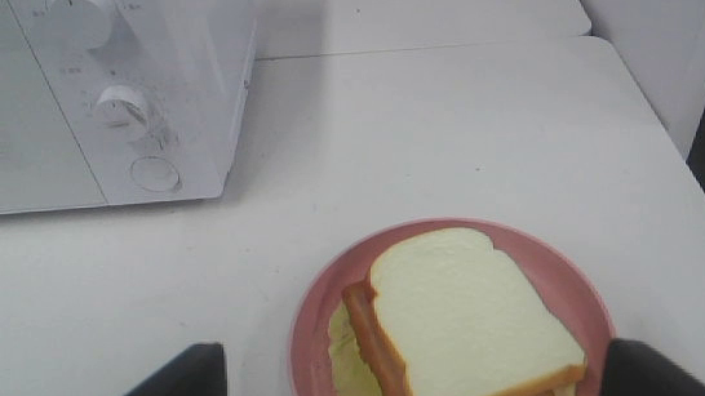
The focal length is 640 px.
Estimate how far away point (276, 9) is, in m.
0.803
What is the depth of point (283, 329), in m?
0.455
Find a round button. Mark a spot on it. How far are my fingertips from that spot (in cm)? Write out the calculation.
Where the fingertips would meet: at (414, 387), depth ≈ 12.0 cm
Round button: at (156, 174), depth ≈ 51.1 cm
Ahead = object depth - fingertip depth = 51.1 - 12.0 = 39.1 cm
Right of the fingertips ≈ -20.2 cm
Down from the fingertips ≈ -6.7 cm
Straight-line distance = √(ahead² + right² + down²) = √(39.1² + (-20.2)² + (-6.7)²) = 44.5 cm
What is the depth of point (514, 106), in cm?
64.3
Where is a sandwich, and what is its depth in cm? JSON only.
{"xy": [446, 334], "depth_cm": 38.4}
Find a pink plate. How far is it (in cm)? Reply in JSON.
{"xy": [561, 284], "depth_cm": 45.1}
